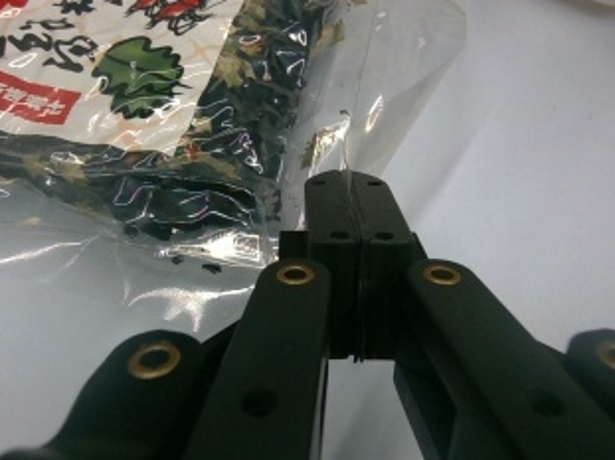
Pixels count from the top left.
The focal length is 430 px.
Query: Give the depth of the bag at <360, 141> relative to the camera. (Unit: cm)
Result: 14.0 centimetres
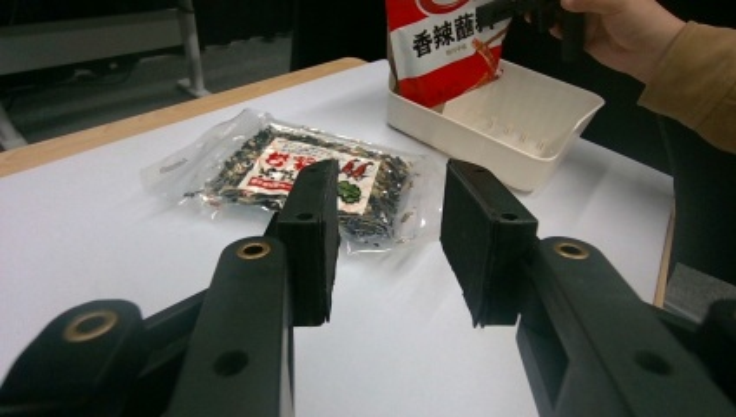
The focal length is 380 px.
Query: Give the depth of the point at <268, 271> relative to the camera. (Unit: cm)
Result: 7.0 centimetres
